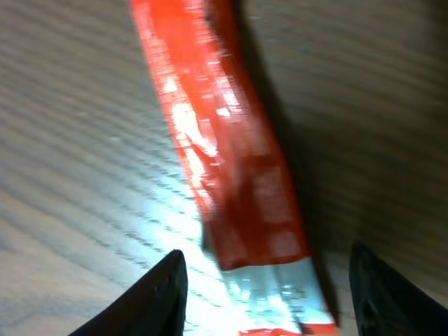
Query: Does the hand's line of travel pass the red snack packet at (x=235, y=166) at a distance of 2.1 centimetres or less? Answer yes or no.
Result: no
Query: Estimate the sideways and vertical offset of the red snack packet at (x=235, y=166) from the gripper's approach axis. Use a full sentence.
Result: The alignment correction needed for the red snack packet at (x=235, y=166) in the tool frame is 0.7 centimetres to the left and 3.3 centimetres up.
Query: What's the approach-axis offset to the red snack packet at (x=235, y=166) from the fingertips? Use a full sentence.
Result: Counting only the direction the gripper points, the red snack packet at (x=235, y=166) is ahead of the jaw tips by 0.7 centimetres.
